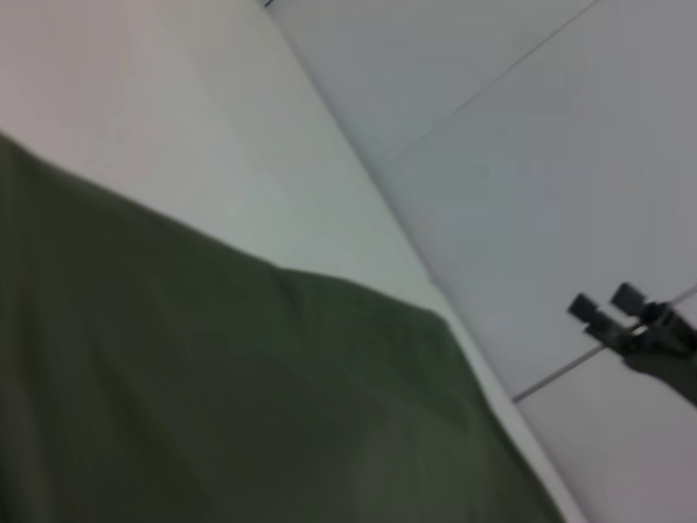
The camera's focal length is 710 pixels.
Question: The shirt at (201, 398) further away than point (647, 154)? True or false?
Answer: false

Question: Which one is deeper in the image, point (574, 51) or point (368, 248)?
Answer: point (574, 51)

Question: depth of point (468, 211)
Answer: 0.991 meters

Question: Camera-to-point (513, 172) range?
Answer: 0.973 meters

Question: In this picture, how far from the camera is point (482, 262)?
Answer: 0.965 meters

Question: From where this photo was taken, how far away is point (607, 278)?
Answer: 0.887 meters

